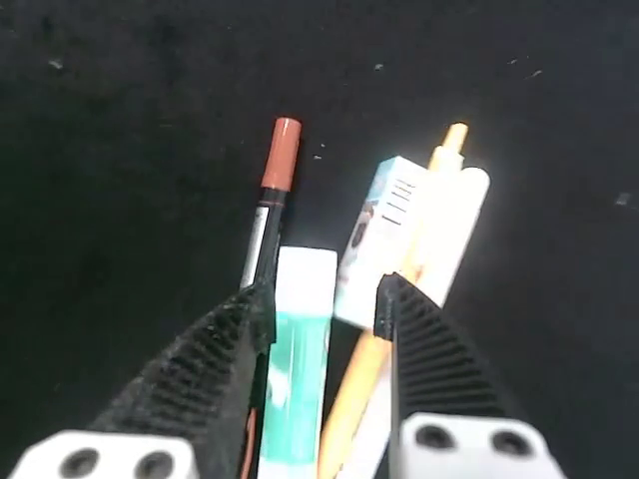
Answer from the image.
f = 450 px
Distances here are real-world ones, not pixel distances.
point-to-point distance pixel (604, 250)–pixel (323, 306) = 5 inches
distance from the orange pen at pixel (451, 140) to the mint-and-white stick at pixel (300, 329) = 3 inches
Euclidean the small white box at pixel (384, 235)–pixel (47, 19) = 5 inches
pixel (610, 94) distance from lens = 7 inches
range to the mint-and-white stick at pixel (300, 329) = 6 inches
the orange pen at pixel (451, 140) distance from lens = 7 inches
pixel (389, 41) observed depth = 7 inches
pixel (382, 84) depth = 7 inches
